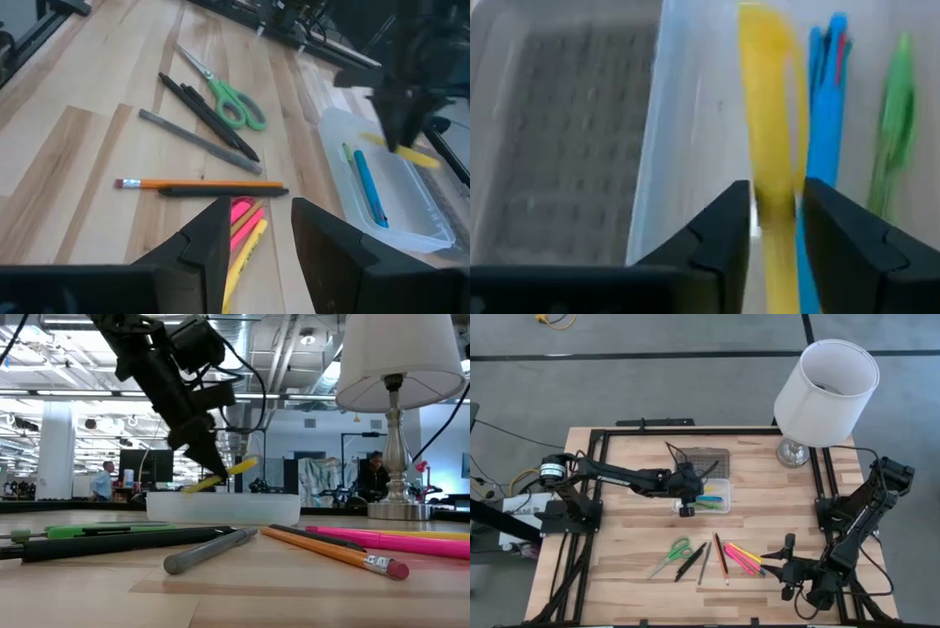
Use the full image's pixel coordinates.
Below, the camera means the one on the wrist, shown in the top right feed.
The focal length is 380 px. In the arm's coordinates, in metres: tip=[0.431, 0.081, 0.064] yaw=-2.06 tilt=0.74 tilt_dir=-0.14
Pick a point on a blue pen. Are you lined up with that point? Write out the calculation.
Blue pen: at (826, 104)
Going straight down, the gripper lands at: (810, 221)
Error right in the picture: about 0.012 m
Error up in the picture: about 0.050 m
Picture right, in the arm's axes = (cos(yaw), sin(yaw)) = (cos(-2.06), sin(-2.06)) = (-0.470, -0.883)
Picture up, in the arm's axes = (-sin(yaw), cos(yaw)) = (0.883, -0.470)
Move = error right * picture right + error up * picture up = 0.012 * (-0.470, -0.883) + 0.050 * (0.883, -0.470) = (0.039, -0.034) m
Goal = tip + move = (0.431, 0.081) + (0.039, -0.034) = (0.470, 0.047) m
Distance to move = sqrt(0.039^2 + (-0.034)^2) = 0.052 m
Lined up (within 0.02 m)? 0.052 >= 0.02, so no
